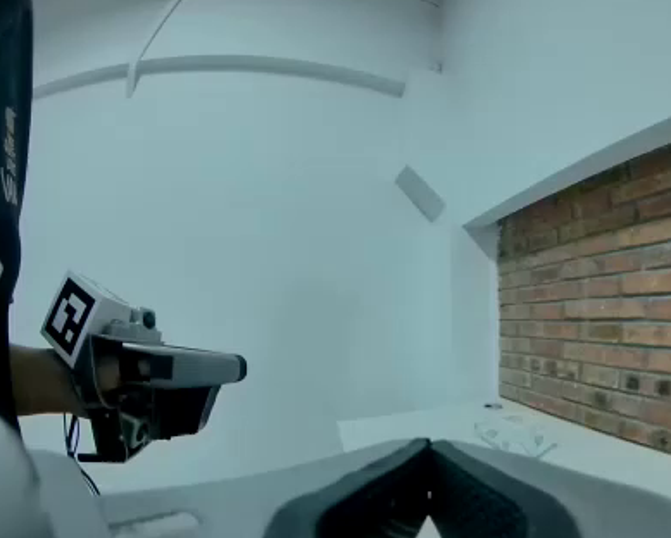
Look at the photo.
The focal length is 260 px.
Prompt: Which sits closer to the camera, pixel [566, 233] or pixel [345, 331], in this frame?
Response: Should be pixel [566, 233].

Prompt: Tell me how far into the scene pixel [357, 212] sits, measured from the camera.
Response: About 41.0 in.

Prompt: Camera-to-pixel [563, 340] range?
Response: Looks like 20.7 in.

